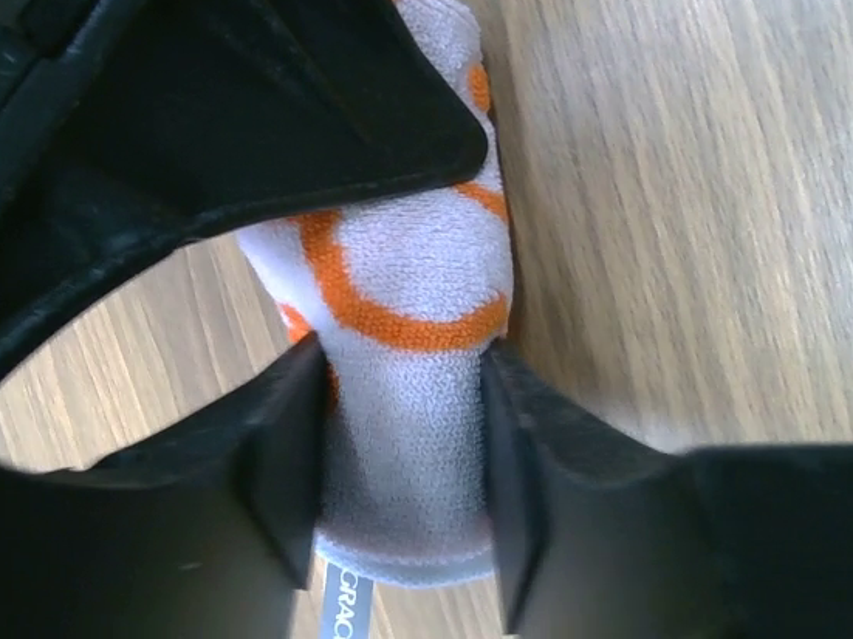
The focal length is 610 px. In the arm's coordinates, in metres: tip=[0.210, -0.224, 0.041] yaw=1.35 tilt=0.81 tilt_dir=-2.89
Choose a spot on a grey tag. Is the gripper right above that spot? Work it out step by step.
Grey tag: pixel (349, 601)
Going straight down, the gripper lands at: (406, 342)
Gap right in the picture ≈ -0.018 m
Gap up in the picture ≈ -0.076 m
Picture right, in the arm's axes = (cos(yaw), sin(yaw)) = (cos(1.35), sin(1.35)) = (0.219, 0.976)
Picture up, in the arm's axes = (-sin(yaw), cos(yaw)) = (-0.976, 0.219)
Move = gap right · picture right + gap up · picture up = -0.018 · (0.219, 0.976) + (-0.076) · (-0.976, 0.219) = (0.070, -0.034) m
Target = tip + move = (0.210, -0.224) + (0.070, -0.034) = (0.280, -0.258) m
Distance to move = √(0.070² + (-0.034)²) = 0.078 m
Lined up (within 0.02 m)? 0.078 ≥ 0.02, so no
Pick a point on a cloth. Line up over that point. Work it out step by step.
Cloth: pixel (400, 282)
Going straight down, the gripper lands at: (406, 342)
Gap right in the picture ≈ 0.010 m
Gap up in the picture ≈ 0.020 m
Picture right, in the arm's axes = (cos(yaw), sin(yaw)) = (cos(1.35), sin(1.35)) = (0.219, 0.976)
Picture up, in the arm's axes = (-sin(yaw), cos(yaw)) = (-0.976, 0.219)
Move = gap right · picture right + gap up · picture up = 0.010 · (0.219, 0.976) + 0.020 · (-0.976, 0.219) = (-0.017, 0.014) m
Target = tip + move = (0.210, -0.224) + (-0.017, 0.014) = (0.193, -0.210) m
Distance to move = √((-0.017)² + 0.014²) = 0.022 m
Lined up already (within 0.02 m)? 0.022 ≥ 0.02, so no
